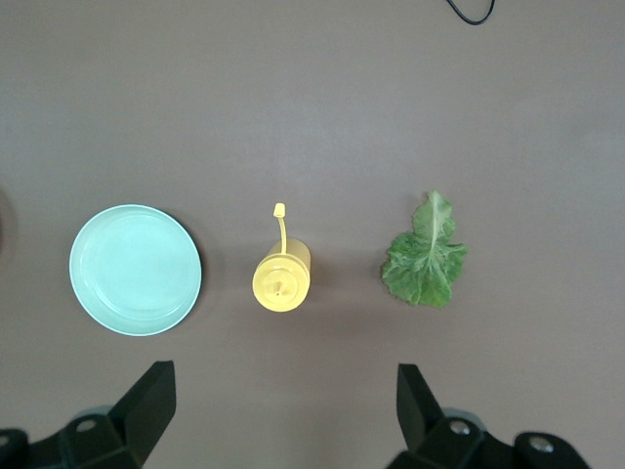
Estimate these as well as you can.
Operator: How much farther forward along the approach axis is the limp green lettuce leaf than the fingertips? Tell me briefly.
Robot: Estimated 38.9 cm.
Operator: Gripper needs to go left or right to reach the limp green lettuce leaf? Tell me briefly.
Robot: From what I can see, right.
